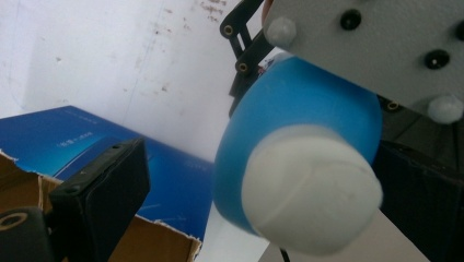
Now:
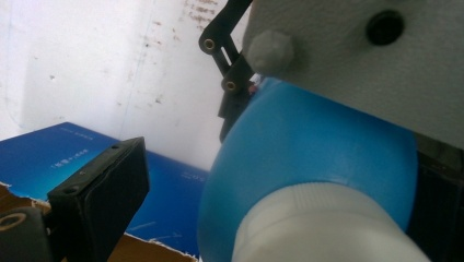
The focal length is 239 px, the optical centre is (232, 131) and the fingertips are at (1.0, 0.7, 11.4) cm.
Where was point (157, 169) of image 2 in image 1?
[160, 156]
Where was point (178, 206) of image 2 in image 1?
[182, 192]
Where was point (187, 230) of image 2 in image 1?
[191, 214]
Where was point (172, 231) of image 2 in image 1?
[176, 214]
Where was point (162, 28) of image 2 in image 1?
[173, 16]
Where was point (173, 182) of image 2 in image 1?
[176, 169]
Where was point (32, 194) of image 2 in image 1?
[39, 169]
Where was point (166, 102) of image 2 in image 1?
[172, 90]
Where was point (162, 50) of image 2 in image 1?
[172, 38]
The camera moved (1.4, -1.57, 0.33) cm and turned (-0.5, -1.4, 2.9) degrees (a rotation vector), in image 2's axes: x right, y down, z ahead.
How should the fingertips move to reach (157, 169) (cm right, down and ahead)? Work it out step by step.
Same point in image 1: (160, 156)
Lens distortion: small
Without the rotation = (160, 156) rotated by (0.5, 1.4, -2.9) degrees = (168, 157)
Parallax in y = 157 - 169 = -12 px
Pixels from centre = 157 - 131 = 26 px
Depth = (focal length * move down - pixels from centre * move ahead) / parallax = (239 * (-1.57) - 26 * 0.33) / (-12) = (-375.23 - 8.58) / (-12) = -383.81 / (-12) = 32.0 cm
Right of the camera = (x - centre x) * depth / focal length = (157 - 232) * 32.0 / 239 = -10.0 cm
Down from the camera = (y - centre y) * depth / focal length = (169 - 131) * 32.0 / 239 = 5.1 cm
Offset = (right, down, depth) - fingertips = (-10.0, 5.1, 32.0) - (1.0, 0.7, 11.4) = (-11.0, 4.4, 20.6) cm
If I closed now, would that point be between the fingertips? no
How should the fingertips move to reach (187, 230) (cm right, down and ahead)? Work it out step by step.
Same point in image 1: (191, 214)
Lens distortion: small
Without the rotation = (191, 214) rotated by (0.5, 1.4, -2.9) degrees = (201, 213)
Parallax in y = 213 - 230 = -17 px
Pixels from centre = 213 - 131 = 82 px
Depth = (focal length * move down - pixels from centre * move ahead) / parallax = (239 * (-1.57) - 82 * 0.33) / (-17) = (-375.23 - 27.06) / (-17) = -402.29 / (-17) = 23.7 cm
Right of the camera = (x - centre x) * depth / focal length = (187 - 232) * 23.7 / 239 = -4.5 cm
Down from the camera = (y - centre y) * depth / focal length = (230 - 131) * 23.7 / 239 = 9.8 cm
Offset = (right, down, depth) - fingertips = (-4.5, 9.8, 23.7) - (1.0, 0.7, 11.4) = (-5.5, 9.1, 12.3) cm
If I closed now, would that point be between the fingertips? no
